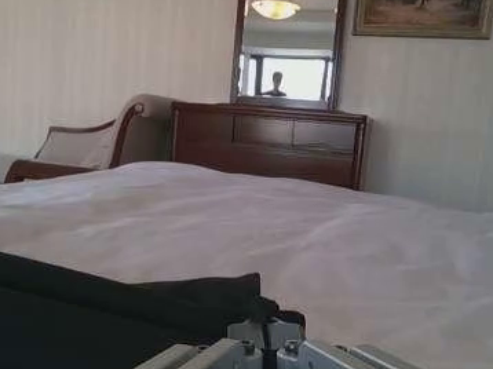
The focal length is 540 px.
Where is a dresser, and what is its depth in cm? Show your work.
Position in the image: (271, 142)
Edges: (172, 126), (362, 152)
Size in pixels = √((362 − 172)² + (152 − 126)²) = 192 px
True size ≈ 114.1 cm
Distance from the camera = focal length × true size ÷ size in pixels = 540 × 114.1 ÷ 192 = 320.9 cm
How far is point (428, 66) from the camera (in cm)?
326.6
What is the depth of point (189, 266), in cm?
57.0
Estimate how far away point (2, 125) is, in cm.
424.8
